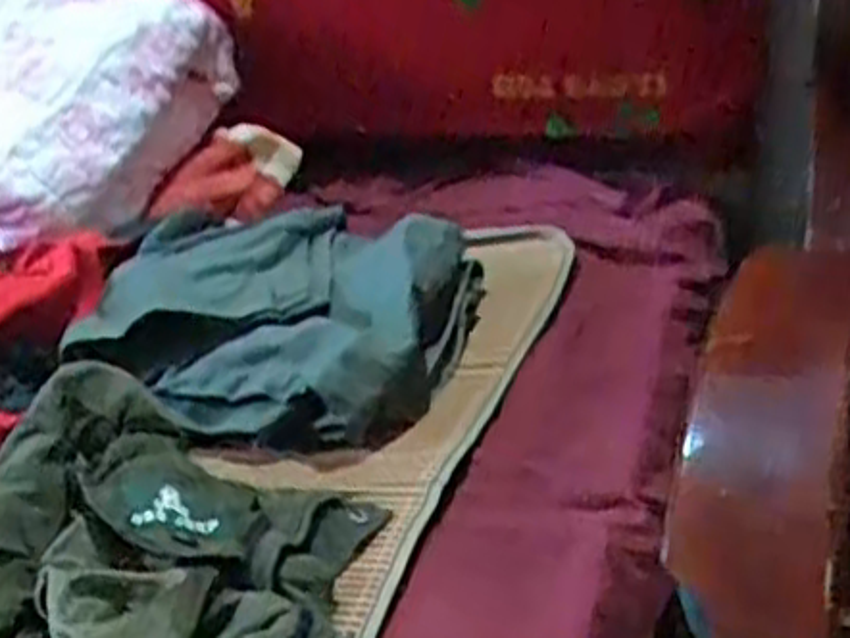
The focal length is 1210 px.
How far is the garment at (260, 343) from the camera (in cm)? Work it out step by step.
Opposite edges: (64, 337), (441, 371)
Actual size ≈ 28.8 cm
Size in pixels = √((441 - 64)² + (371 - 337)²) = 379 px
Distance = focal length × actual size / size in pixels = 1210 × 28.8 / 379 = 91.9 cm
